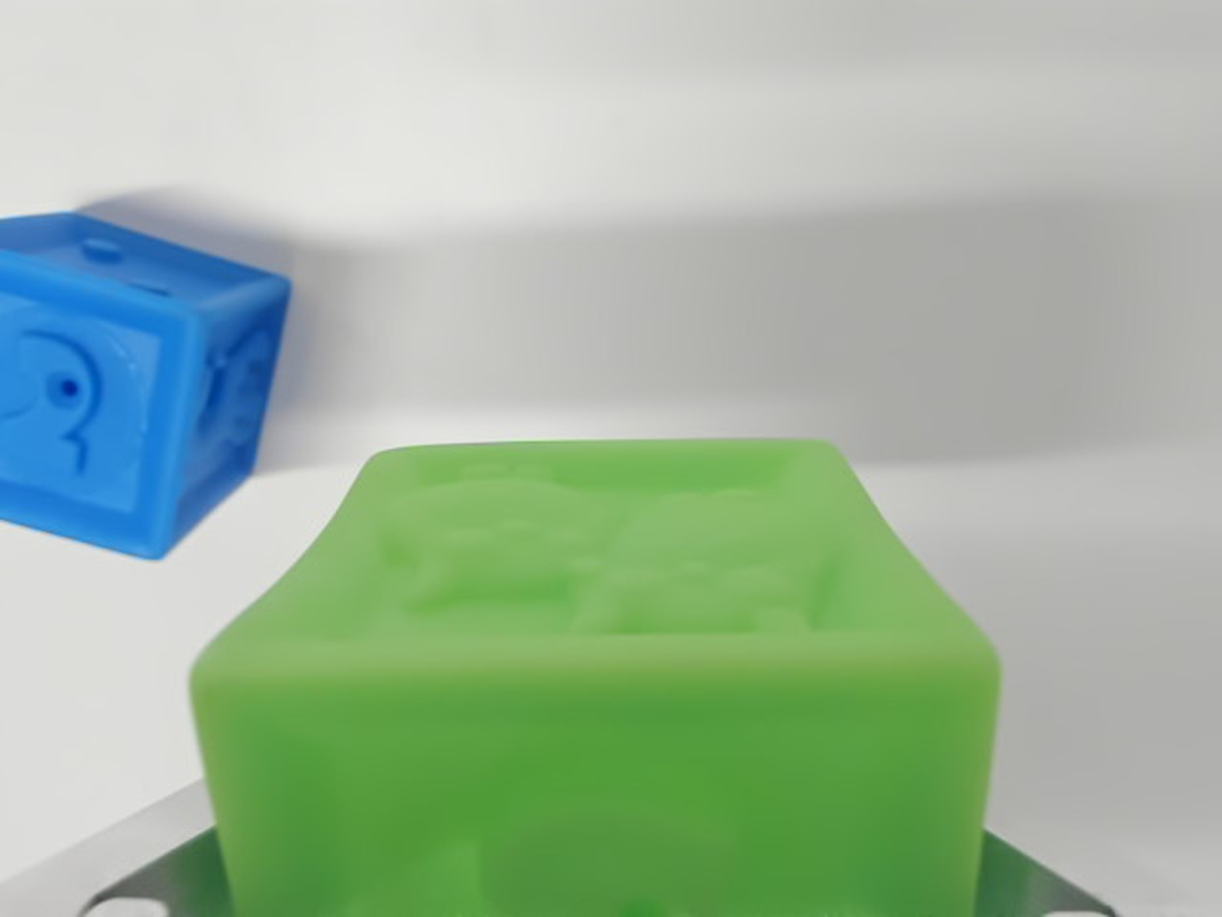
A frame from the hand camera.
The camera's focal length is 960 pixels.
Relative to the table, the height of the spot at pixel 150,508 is 51 millimeters.
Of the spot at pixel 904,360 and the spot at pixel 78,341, the spot at pixel 78,341 is higher.
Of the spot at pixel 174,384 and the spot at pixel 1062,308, the spot at pixel 174,384 is higher.
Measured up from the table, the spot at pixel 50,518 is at 50 millimeters.
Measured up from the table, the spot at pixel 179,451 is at 49 millimeters.
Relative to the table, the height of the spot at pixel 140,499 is 51 millimeters.
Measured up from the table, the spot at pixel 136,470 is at 50 millimeters.
